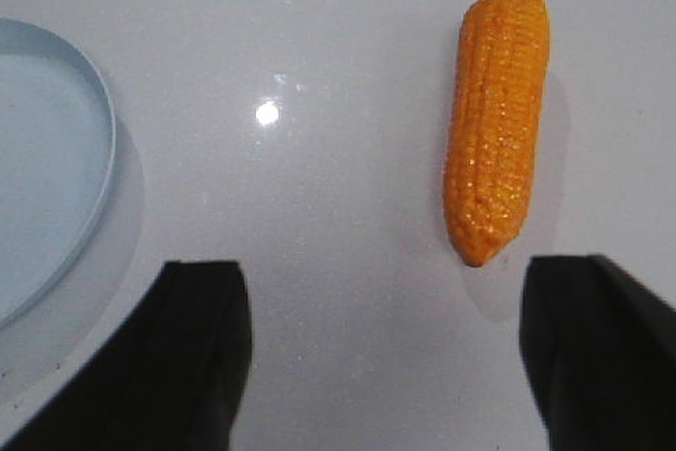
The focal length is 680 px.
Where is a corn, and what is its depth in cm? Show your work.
Location: (504, 36)
Opposite edges: (451, 123), (536, 133)
Apparent size = √((536 − 451)² + (133 − 123)²) = 86 px
True size ≈ 3.7 cm
Depth = focal length × true size ÷ apparent size = 680 × 3.7 ÷ 86 = 29.3 cm
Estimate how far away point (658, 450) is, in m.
0.075
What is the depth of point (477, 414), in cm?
28.0
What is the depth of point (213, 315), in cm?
9.5
